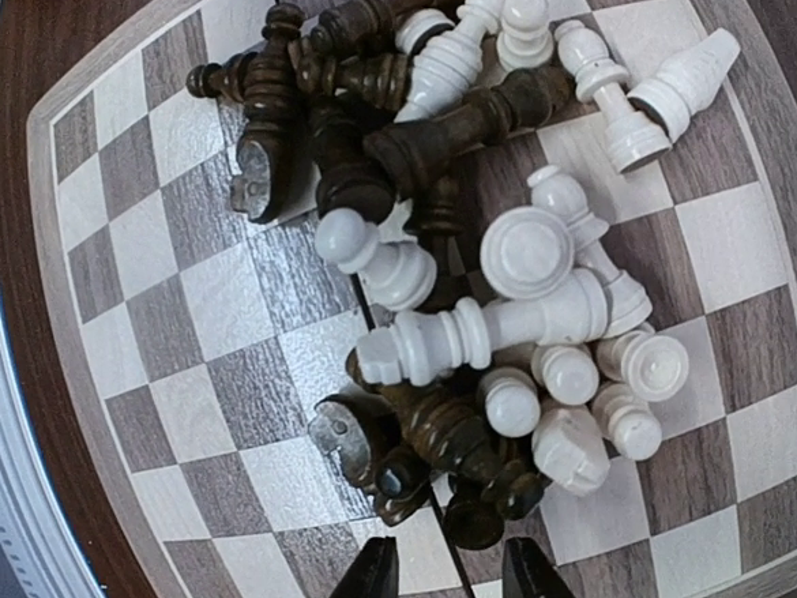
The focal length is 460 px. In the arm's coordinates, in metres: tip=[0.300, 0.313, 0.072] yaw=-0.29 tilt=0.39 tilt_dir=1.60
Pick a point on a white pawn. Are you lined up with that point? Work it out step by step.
White pawn: at (398, 273)
Going straight down, the gripper lands at: (452, 552)
Offset right in the image: about -0.012 m
Offset up in the image: about 0.063 m
Image right, in the arm's axes = (cos(yaw), sin(yaw)) = (cos(-0.29), sin(-0.29)) = (0.958, -0.286)
Image up, in the arm's axes = (-sin(yaw), cos(yaw)) = (0.286, 0.958)
Move = offset right * image right + offset up * image up = -0.012 * (0.958, -0.286) + 0.063 * (0.286, 0.958) = (0.007, 0.064) m
Goal = tip + move = (0.300, 0.313) + (0.007, 0.064) = (0.307, 0.377) m
Length of the move = sqrt(0.007^2 + 0.064^2) = 0.064 m
Lined up (within 0.02 m)? 0.064 >= 0.02, so no
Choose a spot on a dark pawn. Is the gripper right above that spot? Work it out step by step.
Dark pawn: at (416, 150)
Going straight down, the gripper lands at: (452, 552)
Offset right in the image: about -0.007 m
Offset up in the image: about 0.089 m
Image right, in the arm's axes = (cos(yaw), sin(yaw)) = (cos(-0.29), sin(-0.29)) = (0.958, -0.286)
Image up, in the arm's axes = (-sin(yaw), cos(yaw)) = (0.286, 0.958)
Move = offset right * image right + offset up * image up = -0.007 * (0.958, -0.286) + 0.089 * (0.286, 0.958) = (0.019, 0.087) m
Goal = tip + move = (0.300, 0.313) + (0.019, 0.087) = (0.319, 0.400) m
Length of the move = sqrt(0.019^2 + 0.087^2) = 0.089 m
Lined up (within 0.02 m)? 0.089 >= 0.02, so no
